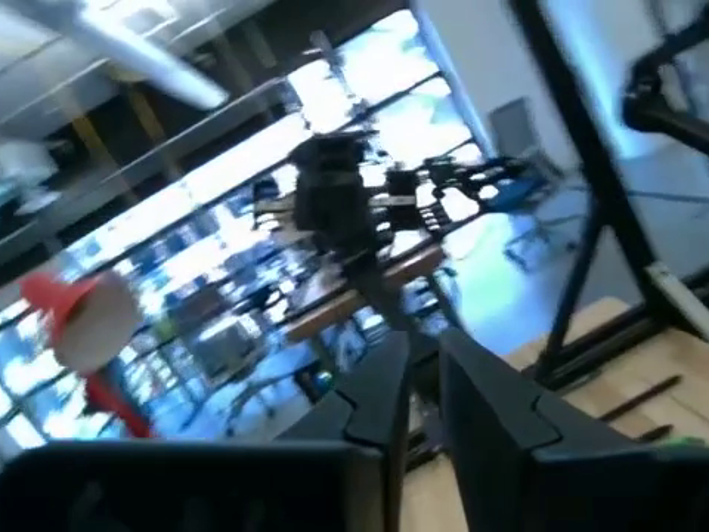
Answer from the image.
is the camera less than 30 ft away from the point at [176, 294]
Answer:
Yep
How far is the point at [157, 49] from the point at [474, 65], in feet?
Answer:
8.2
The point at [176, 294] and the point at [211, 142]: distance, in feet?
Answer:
4.5
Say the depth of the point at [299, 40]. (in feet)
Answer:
13.6
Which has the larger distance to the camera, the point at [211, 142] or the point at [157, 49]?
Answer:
point at [211, 142]
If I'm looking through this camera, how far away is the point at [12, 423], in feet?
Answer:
12.3
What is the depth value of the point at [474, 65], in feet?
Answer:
13.1
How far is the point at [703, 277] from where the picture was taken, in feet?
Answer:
2.4
